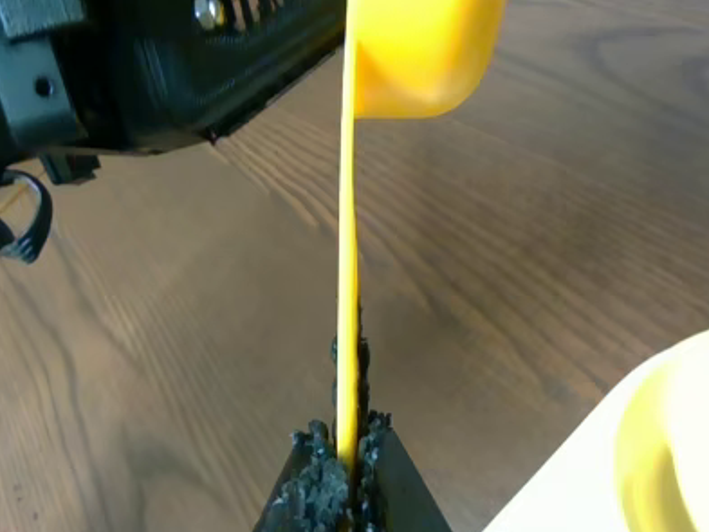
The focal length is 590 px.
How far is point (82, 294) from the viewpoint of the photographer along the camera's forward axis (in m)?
0.556

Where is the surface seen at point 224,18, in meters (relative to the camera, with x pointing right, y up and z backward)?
(-0.029, 0.055, -0.129)

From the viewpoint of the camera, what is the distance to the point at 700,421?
240 millimetres

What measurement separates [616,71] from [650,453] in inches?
11.98

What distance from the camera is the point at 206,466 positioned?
0.388 m

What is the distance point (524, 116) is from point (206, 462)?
0.341m

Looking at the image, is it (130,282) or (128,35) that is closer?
(128,35)

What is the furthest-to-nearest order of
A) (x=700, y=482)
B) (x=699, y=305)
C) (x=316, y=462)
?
(x=699, y=305) → (x=700, y=482) → (x=316, y=462)

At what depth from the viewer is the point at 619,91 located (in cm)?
42.5

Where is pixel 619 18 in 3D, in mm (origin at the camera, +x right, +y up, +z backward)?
(207, 193, -466)

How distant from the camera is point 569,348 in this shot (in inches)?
13.14

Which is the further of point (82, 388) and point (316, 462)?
point (82, 388)

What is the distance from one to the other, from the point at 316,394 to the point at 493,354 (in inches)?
4.62

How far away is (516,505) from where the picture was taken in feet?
0.914

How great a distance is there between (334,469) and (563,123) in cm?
40.1

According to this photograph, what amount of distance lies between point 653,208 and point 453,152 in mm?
152

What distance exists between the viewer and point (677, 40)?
42.9cm

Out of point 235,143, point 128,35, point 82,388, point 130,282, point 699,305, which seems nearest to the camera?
point 128,35

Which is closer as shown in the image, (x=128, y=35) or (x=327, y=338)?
(x=128, y=35)

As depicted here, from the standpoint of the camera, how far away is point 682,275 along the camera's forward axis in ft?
1.089

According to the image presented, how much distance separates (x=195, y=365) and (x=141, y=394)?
0.052m

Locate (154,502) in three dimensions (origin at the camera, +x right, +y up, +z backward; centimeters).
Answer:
(-13.6, -16.1, -39.0)

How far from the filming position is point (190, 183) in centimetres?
58.5
